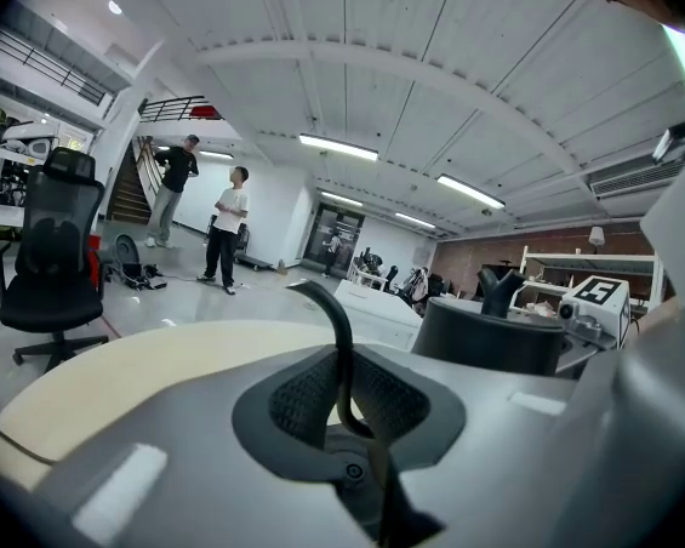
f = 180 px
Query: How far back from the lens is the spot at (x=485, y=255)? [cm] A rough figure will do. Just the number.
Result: 402
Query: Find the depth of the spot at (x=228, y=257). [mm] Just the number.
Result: 2303
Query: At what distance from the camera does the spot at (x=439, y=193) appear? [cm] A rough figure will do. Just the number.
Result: 359
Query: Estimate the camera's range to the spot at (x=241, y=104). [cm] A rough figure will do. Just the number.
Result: 215
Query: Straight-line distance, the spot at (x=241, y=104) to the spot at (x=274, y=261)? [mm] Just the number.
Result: 3526
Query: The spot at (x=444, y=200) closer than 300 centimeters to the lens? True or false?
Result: false
